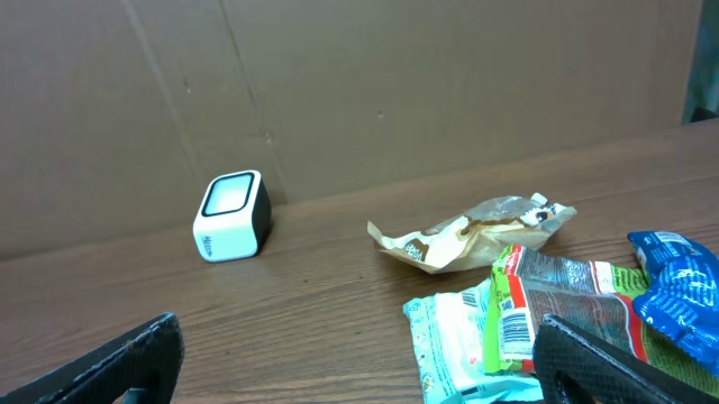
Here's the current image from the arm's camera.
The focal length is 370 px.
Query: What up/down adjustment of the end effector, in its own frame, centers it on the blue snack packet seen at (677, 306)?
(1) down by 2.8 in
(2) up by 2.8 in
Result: 1
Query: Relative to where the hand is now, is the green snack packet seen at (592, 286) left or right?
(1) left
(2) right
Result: 2
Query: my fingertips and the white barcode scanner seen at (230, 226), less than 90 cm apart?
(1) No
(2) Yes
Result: 2
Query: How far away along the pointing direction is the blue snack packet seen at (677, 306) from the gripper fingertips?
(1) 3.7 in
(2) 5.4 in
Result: 1
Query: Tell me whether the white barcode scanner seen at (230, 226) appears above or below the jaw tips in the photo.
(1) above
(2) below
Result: 1
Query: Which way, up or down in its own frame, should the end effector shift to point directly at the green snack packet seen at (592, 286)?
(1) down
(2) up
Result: 1
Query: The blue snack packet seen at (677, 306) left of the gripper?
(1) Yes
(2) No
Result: 2
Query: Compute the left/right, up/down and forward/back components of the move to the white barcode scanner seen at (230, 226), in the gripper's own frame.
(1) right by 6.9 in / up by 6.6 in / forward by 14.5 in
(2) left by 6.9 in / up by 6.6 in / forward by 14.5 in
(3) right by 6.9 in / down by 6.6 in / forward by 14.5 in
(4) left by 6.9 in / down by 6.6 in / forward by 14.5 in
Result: 4
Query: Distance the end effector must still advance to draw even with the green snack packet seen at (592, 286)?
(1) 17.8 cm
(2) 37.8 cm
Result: 1
